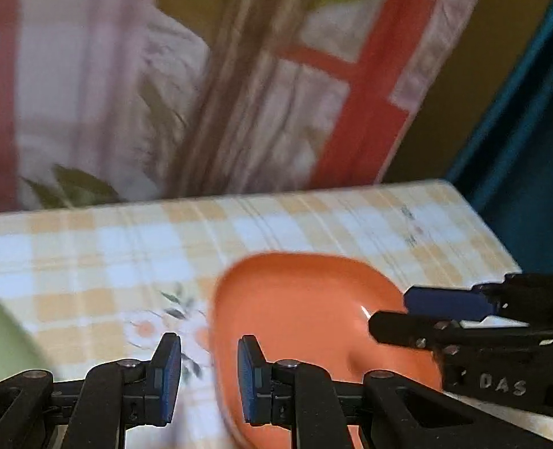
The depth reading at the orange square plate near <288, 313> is 25.6 centimetres.
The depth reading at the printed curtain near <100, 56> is 25.6 centimetres.
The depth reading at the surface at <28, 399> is 7.1 centimetres.
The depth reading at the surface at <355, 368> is 24.7 centimetres.
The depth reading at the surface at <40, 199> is 32.1 centimetres.
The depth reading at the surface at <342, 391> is 9.5 centimetres.
